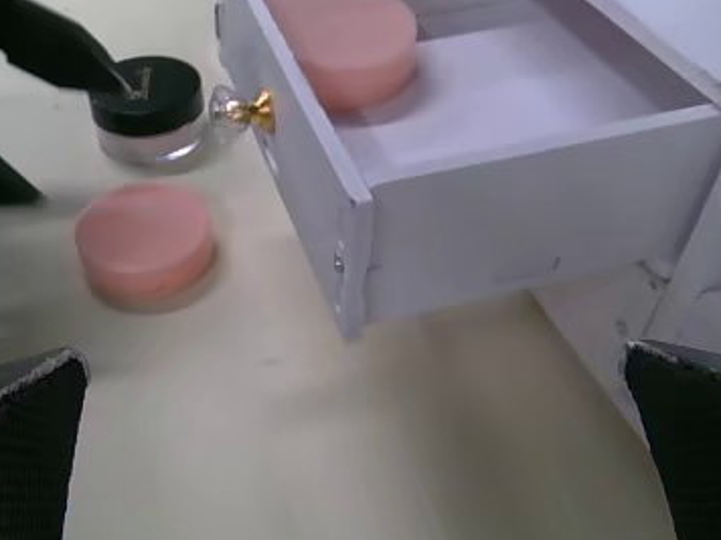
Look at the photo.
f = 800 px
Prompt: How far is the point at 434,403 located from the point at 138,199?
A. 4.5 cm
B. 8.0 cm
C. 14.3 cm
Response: C. 14.3 cm

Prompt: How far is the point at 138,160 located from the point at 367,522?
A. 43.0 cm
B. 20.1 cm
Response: B. 20.1 cm

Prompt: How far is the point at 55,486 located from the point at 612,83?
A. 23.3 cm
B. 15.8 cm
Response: A. 23.3 cm

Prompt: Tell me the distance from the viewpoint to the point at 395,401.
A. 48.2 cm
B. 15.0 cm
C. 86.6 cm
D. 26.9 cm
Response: D. 26.9 cm

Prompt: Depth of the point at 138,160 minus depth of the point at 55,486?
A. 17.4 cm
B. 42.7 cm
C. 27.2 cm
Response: C. 27.2 cm

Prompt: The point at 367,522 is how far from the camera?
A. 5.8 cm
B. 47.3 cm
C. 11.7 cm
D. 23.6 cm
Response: D. 23.6 cm

